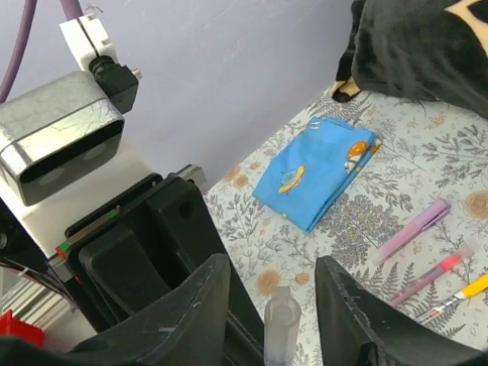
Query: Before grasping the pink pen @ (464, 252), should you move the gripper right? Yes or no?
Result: yes
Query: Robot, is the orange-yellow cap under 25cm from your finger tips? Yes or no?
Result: no
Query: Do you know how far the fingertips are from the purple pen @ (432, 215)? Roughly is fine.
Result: 44cm
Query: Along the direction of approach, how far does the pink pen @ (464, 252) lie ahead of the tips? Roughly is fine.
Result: 20cm
